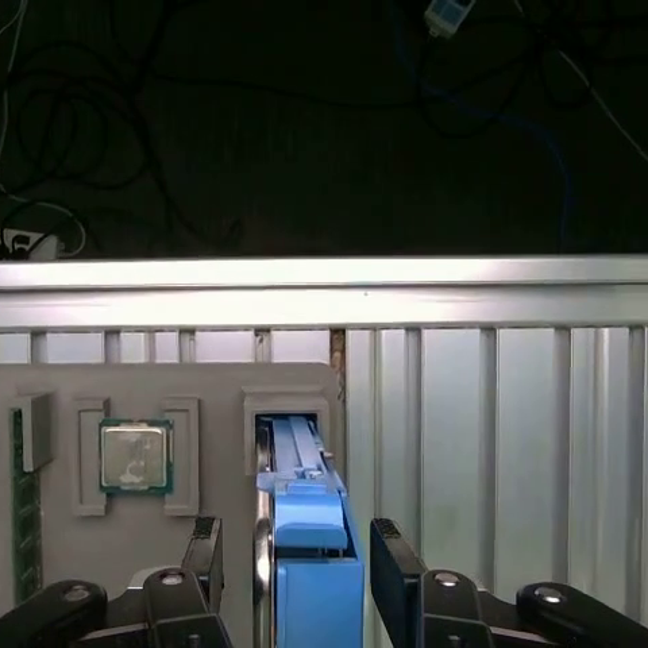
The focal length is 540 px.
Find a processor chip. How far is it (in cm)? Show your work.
Pixel: (135, 446)
Edges: (135, 421), (135, 492)
Apparent size = 492 - 421 = 71 px
Actual size ≈ 3.5 cm
Depth = focal length × actual size / apparent size = 540 × 3.5 / 71 = 26.6 cm
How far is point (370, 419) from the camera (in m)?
0.285
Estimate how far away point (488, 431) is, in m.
0.285
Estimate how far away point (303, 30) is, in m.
1.096
